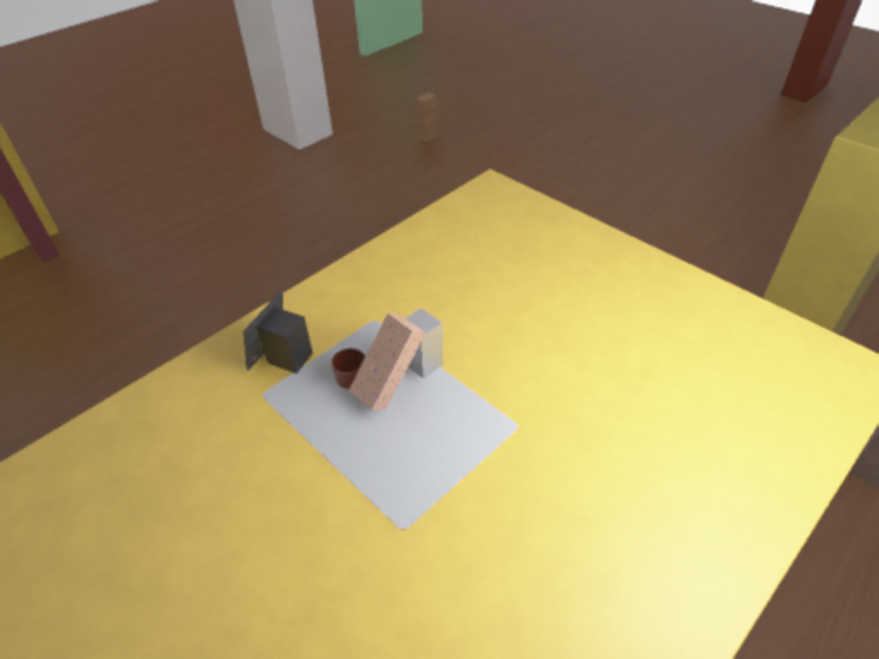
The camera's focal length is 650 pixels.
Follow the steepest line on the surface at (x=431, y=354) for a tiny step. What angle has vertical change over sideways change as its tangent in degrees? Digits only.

90

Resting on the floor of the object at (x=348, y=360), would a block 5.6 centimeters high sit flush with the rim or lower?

Nope.

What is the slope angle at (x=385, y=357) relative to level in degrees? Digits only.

49

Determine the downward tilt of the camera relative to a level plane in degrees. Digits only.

45

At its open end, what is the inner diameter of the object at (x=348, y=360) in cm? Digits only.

5.8

